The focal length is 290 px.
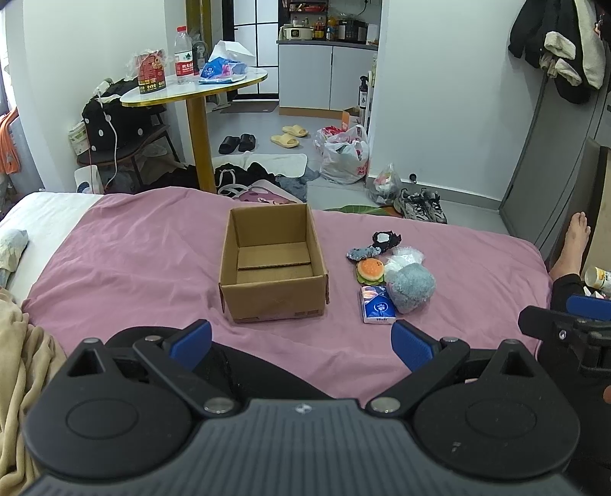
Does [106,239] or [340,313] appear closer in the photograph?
[340,313]

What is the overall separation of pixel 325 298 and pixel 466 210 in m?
1.40

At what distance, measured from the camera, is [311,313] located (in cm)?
42.7

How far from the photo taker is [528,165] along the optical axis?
1.11 m

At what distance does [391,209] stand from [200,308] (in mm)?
1154

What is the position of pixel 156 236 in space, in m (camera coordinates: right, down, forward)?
(-0.321, -0.040, 0.567)

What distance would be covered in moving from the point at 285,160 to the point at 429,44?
3.567 ft

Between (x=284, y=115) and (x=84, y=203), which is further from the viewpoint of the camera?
(x=284, y=115)

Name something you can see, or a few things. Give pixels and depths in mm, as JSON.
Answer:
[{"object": "pink sheet", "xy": [133, 248], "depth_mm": 538}, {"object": "open cardboard box", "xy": [273, 301], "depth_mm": 392}]

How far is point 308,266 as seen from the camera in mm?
513

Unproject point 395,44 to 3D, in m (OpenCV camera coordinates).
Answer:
(0.428, -0.965, 0.989)

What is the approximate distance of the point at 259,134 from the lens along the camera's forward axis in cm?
205.2

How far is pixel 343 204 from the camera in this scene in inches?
55.26

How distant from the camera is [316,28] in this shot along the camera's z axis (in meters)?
1.98

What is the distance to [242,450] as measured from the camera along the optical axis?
0.149 feet

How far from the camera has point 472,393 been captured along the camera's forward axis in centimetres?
5.7

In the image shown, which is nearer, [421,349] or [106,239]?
[421,349]

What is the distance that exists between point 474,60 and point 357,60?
4.130 feet
